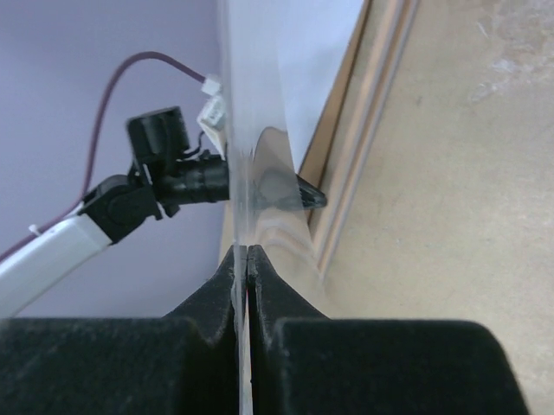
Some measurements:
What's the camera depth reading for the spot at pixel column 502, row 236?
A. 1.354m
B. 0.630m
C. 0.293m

C

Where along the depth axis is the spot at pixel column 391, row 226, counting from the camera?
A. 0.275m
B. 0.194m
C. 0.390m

C

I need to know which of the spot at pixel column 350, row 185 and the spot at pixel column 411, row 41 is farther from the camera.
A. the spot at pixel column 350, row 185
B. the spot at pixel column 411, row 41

A

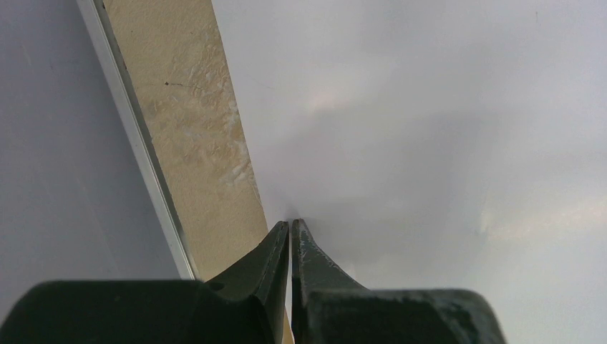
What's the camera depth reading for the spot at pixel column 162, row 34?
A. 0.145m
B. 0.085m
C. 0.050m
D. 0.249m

A

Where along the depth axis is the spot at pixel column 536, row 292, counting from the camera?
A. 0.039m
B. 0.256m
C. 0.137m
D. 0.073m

C

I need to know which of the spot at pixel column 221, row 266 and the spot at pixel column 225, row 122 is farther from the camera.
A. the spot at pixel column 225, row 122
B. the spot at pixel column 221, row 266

B

